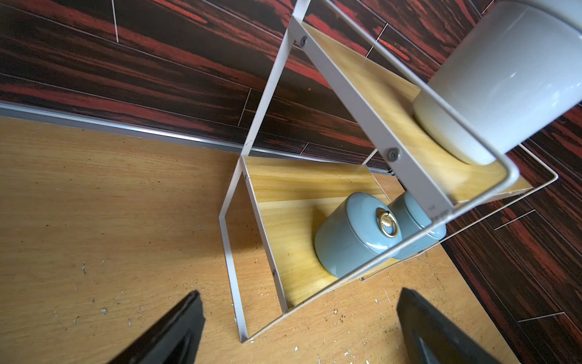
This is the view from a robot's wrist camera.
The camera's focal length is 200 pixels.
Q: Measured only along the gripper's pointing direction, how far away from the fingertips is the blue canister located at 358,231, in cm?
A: Estimated 9.8 cm.
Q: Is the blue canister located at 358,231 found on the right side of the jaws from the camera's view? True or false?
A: true
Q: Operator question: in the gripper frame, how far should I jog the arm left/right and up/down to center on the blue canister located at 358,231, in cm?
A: Move the gripper 6.0 cm to the right and 4.2 cm down.
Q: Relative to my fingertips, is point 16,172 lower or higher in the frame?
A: In the frame, point 16,172 appears higher than the fingertips.
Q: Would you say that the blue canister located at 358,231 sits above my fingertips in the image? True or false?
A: True.
